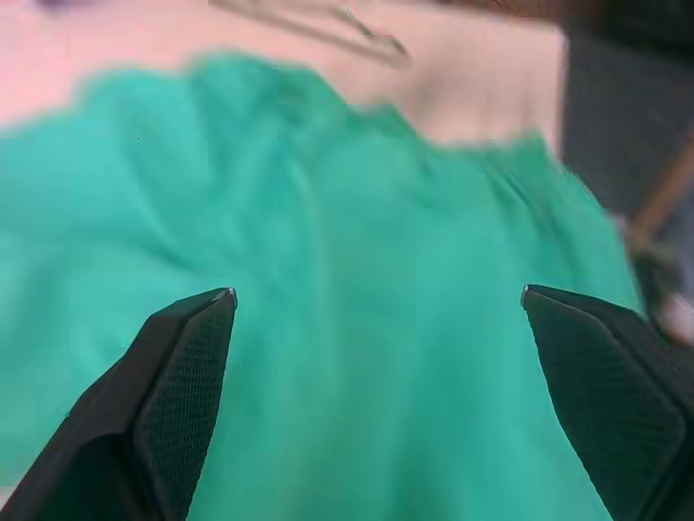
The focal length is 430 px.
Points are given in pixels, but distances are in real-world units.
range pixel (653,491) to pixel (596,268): 19.2 cm
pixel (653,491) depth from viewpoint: 6.1 cm
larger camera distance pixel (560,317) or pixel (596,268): pixel (596,268)
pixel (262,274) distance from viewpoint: 20.4 cm
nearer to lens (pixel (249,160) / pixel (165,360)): pixel (165,360)
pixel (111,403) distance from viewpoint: 6.1 cm
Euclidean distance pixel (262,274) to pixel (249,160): 9.8 cm
